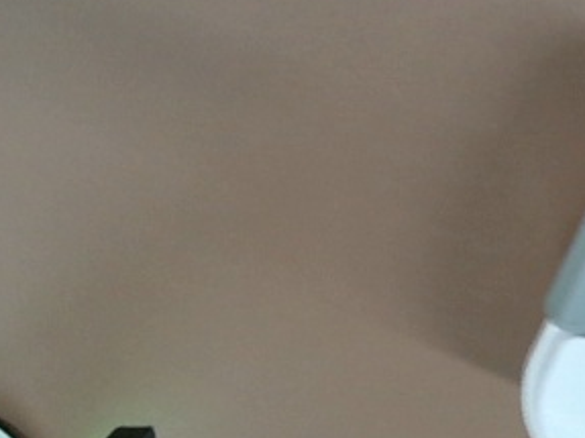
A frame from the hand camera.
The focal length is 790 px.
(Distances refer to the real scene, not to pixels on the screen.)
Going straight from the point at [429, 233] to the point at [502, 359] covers 110 millimetres.
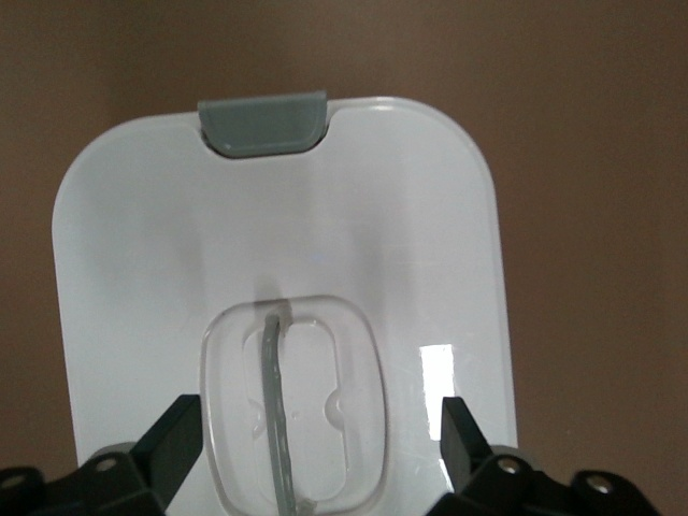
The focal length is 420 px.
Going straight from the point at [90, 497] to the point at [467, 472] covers 94 millimetres.
